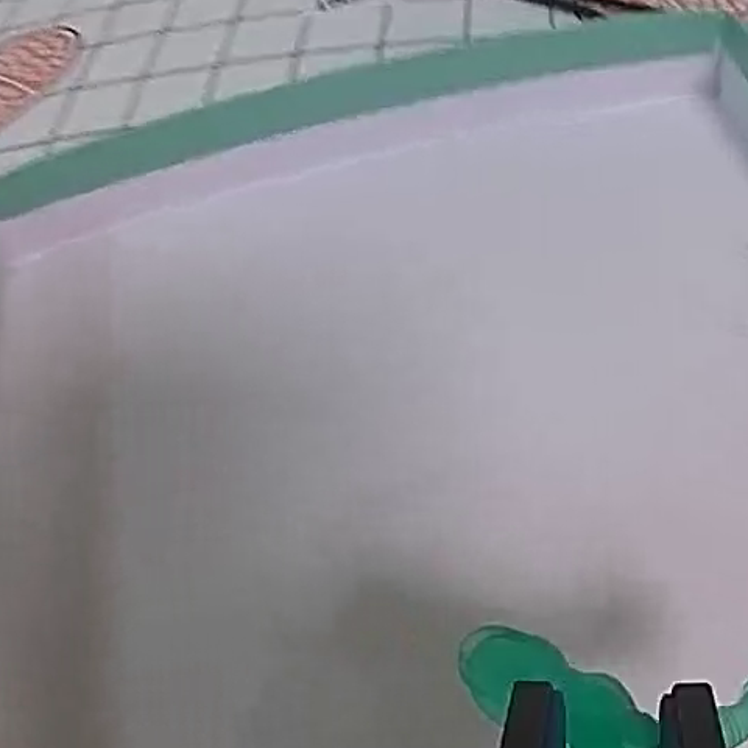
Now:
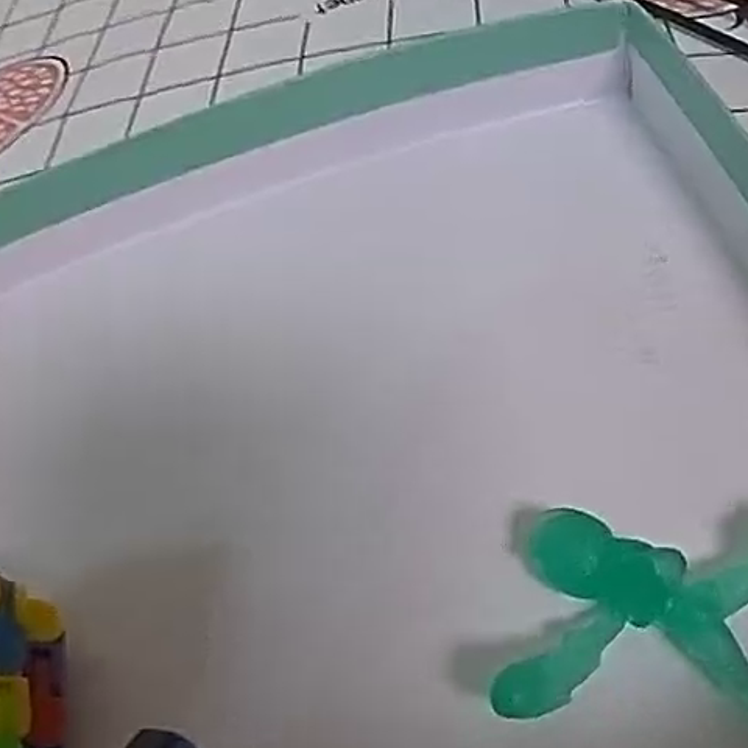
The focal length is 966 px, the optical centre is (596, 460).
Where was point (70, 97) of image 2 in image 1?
[82, 71]
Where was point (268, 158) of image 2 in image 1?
[253, 153]
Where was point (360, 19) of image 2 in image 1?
[357, 20]
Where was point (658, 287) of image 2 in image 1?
[593, 305]
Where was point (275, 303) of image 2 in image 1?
[245, 290]
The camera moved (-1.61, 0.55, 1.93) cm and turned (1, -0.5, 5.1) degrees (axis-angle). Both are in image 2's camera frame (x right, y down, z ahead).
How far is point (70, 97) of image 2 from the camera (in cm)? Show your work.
In image 1: (82, 71)
Lens distortion: too large to triangulate
Depth by eye ≈ 28.5 cm
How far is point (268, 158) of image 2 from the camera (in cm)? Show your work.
In image 1: (253, 153)
Lens distortion: too large to triangulate
Depth by eye ≈ 23.5 cm
